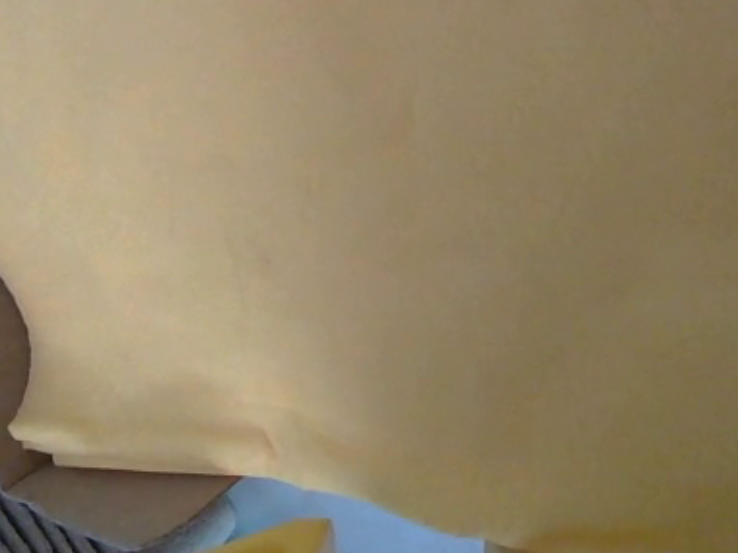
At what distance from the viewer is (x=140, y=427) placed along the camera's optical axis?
0.134m

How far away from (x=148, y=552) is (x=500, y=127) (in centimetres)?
16.3

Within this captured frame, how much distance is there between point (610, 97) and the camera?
62 millimetres

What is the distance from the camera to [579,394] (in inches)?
2.82

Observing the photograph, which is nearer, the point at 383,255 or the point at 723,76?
the point at 723,76

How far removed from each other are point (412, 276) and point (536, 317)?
0.016 metres

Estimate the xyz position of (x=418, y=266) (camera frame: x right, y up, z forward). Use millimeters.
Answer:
(5, 1, 82)

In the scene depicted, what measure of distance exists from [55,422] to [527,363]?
107 mm

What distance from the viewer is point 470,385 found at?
8.3cm

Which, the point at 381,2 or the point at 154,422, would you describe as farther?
the point at 154,422

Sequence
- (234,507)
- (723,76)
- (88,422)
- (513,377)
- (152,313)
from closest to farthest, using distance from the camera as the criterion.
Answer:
(723,76)
(513,377)
(152,313)
(88,422)
(234,507)

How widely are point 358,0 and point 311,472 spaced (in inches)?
2.57

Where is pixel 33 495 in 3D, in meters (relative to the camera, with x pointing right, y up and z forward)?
(-0.066, -0.043, 0.152)

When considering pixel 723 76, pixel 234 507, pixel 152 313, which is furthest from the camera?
pixel 234 507

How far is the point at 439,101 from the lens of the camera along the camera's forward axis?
0.237ft

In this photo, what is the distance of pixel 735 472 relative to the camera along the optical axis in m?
0.064

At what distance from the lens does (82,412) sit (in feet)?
0.472

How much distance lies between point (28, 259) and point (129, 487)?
0.046 m

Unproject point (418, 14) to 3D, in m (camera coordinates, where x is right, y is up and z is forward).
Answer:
(0.005, 0.024, 0.069)

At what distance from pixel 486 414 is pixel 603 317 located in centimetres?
2.0

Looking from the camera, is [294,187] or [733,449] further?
[294,187]

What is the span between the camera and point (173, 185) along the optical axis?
104 millimetres

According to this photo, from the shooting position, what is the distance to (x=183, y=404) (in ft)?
0.408
